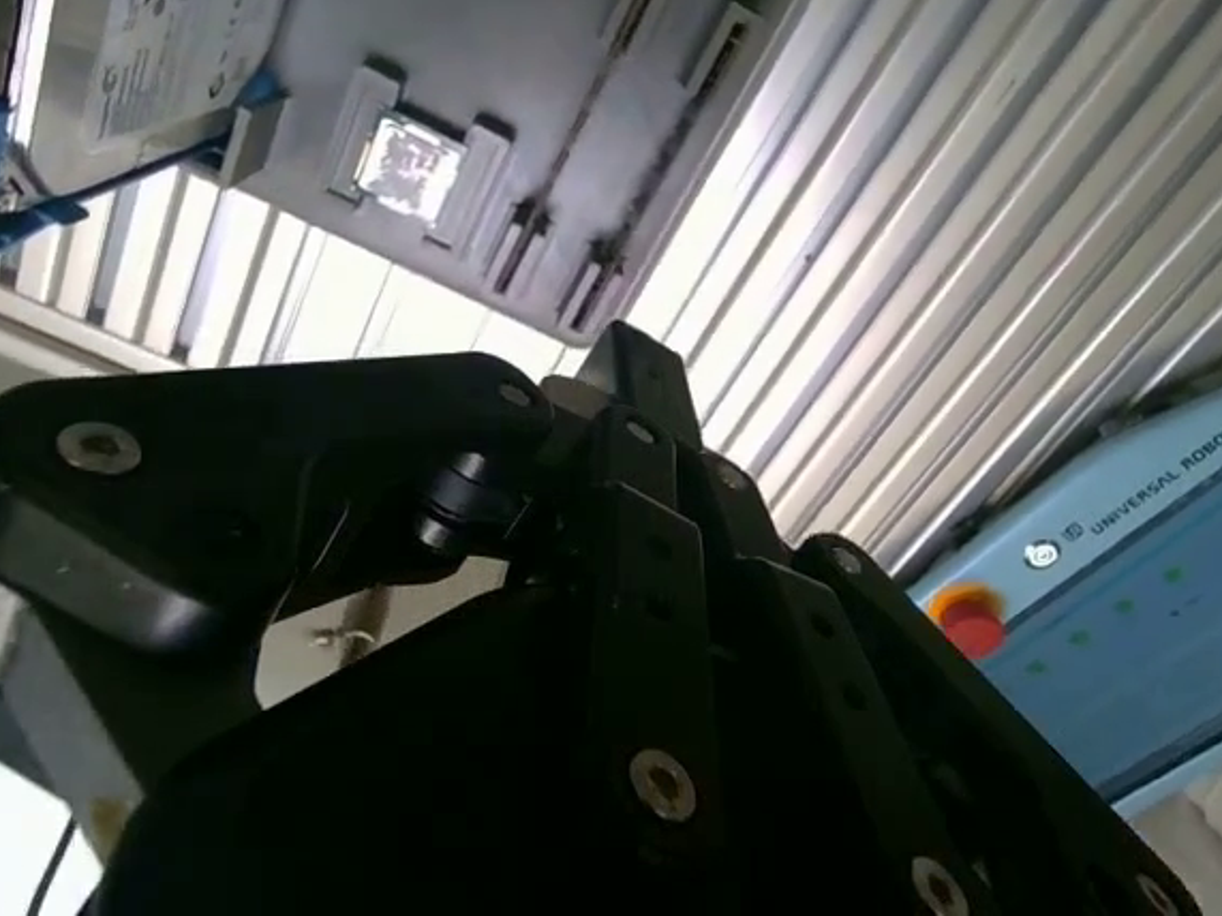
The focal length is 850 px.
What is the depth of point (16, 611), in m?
0.067
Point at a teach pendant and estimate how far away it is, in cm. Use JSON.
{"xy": [1118, 598], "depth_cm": 42.6}
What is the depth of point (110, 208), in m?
0.368
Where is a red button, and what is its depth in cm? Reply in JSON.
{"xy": [966, 623], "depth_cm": 41.2}
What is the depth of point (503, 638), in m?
0.080
